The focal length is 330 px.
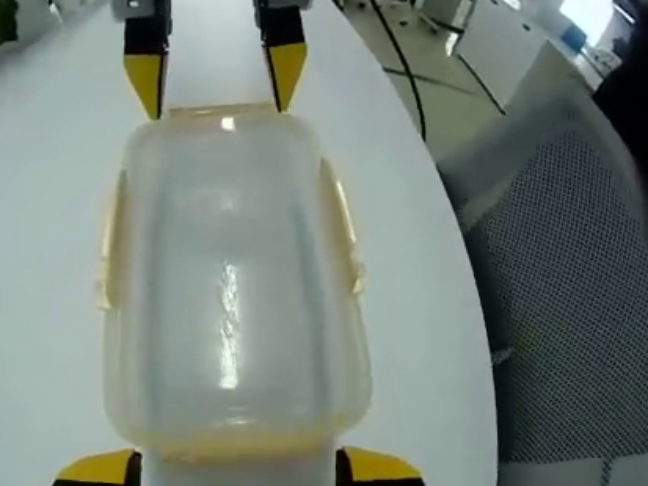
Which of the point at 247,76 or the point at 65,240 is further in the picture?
the point at 247,76

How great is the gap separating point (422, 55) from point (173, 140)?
8.557ft

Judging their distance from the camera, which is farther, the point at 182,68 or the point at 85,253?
the point at 182,68

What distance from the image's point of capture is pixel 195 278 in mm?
195

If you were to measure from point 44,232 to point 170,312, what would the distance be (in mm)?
127

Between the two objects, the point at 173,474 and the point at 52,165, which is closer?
the point at 173,474

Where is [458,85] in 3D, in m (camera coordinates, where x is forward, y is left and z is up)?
(2.130, -1.042, 1.179)

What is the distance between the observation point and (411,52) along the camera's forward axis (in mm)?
2208

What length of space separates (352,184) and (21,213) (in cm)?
27.4

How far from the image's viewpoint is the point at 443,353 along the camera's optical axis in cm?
21.4

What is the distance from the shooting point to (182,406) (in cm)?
15.5

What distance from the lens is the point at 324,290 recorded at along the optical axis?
0.21m

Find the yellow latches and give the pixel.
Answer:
(350,234)

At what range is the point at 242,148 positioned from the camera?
0.839 ft

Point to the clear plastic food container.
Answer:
[236, 281]

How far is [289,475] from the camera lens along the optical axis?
15.4cm

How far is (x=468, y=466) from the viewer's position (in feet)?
0.59

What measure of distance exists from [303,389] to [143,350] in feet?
0.32

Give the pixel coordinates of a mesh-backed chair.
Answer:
[581,281]

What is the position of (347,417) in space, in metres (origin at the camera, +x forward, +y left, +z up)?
(0.178, -0.018, -0.101)
